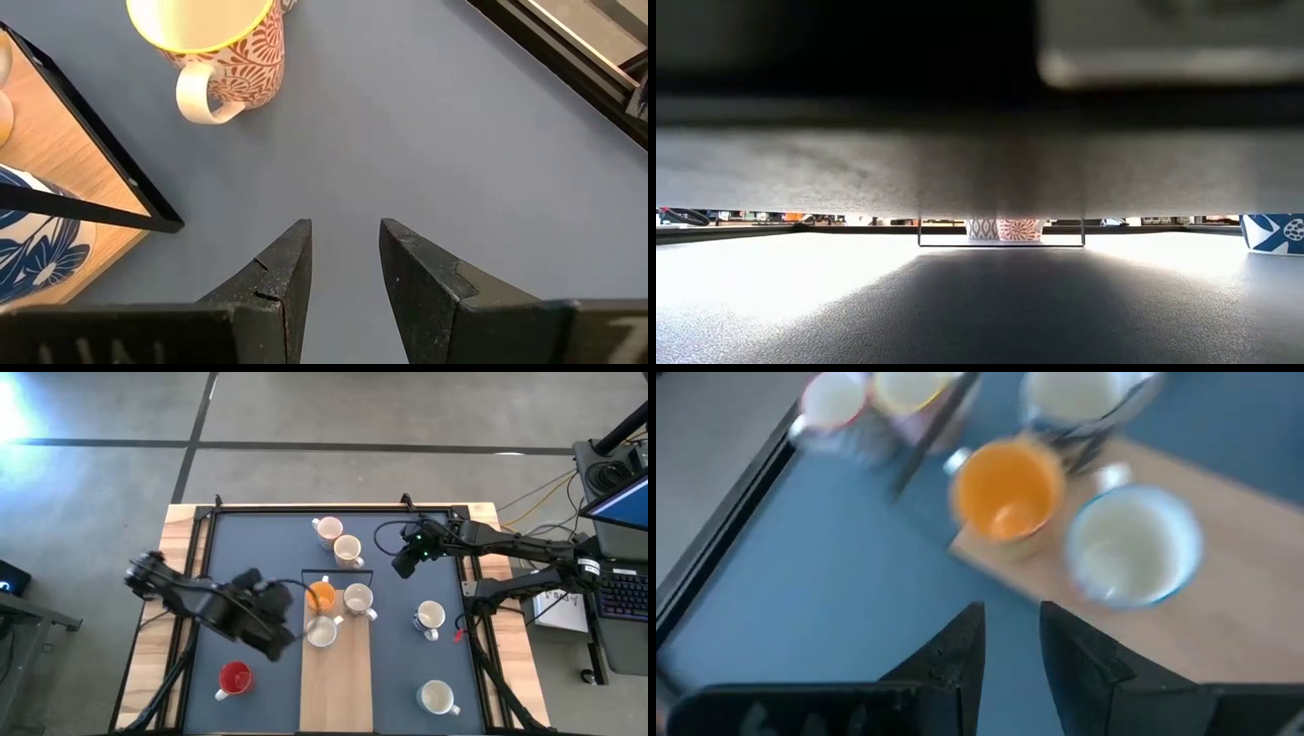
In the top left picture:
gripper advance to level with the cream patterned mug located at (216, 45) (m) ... 0.096
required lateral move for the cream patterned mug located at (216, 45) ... left
